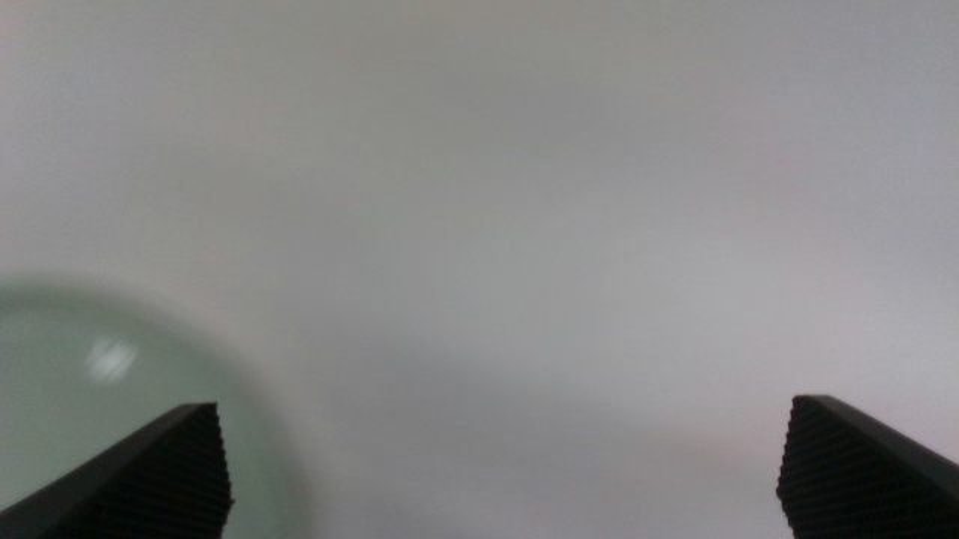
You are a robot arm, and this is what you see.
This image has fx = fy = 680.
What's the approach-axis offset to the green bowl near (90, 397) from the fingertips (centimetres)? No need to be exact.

10 centimetres.

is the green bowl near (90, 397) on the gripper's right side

No.

